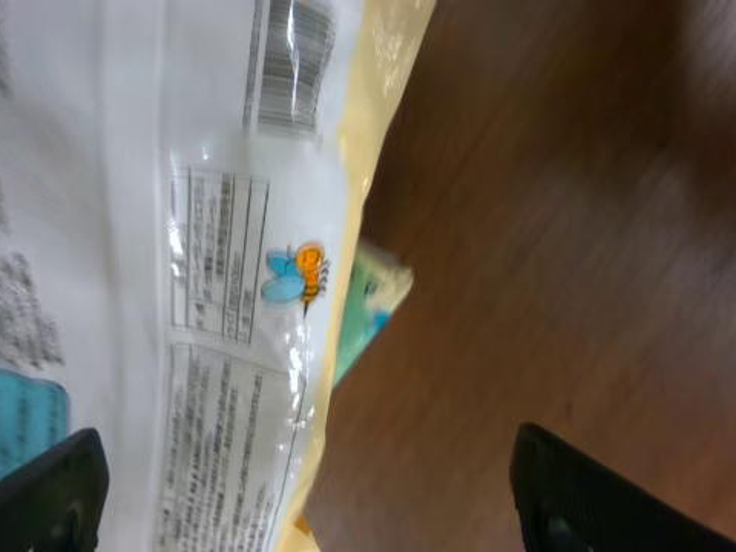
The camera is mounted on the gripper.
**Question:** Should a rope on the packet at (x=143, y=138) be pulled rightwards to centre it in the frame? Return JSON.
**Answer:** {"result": "yes"}

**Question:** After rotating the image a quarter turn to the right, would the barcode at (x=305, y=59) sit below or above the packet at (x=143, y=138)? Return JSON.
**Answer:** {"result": "below"}

